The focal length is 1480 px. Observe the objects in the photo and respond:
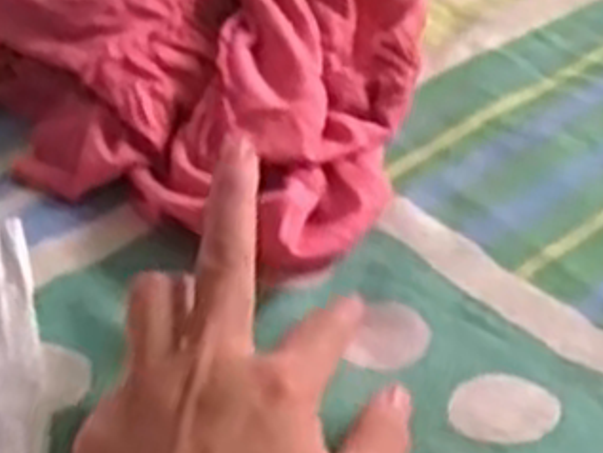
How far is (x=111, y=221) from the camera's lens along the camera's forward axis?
1.883ft

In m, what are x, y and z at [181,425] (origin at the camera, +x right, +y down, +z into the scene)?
(-0.036, 0.059, 0.438)

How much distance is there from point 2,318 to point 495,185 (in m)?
0.202

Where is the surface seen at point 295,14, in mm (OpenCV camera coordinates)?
(-3, -90, 626)

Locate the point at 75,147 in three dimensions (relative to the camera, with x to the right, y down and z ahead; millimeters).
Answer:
(-89, -31, 580)

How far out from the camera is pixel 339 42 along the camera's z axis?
0.624 m

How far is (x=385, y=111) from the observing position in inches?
23.95

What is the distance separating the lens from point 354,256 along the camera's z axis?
55.0cm

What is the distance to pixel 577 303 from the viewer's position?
52.8 cm

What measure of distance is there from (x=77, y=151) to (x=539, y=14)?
24.5 cm

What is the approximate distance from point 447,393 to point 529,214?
112 millimetres

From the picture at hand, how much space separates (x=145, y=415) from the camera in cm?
44.6

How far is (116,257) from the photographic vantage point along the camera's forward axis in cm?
55.7

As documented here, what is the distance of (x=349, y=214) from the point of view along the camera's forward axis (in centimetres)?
56.1

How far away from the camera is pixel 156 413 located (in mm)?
444
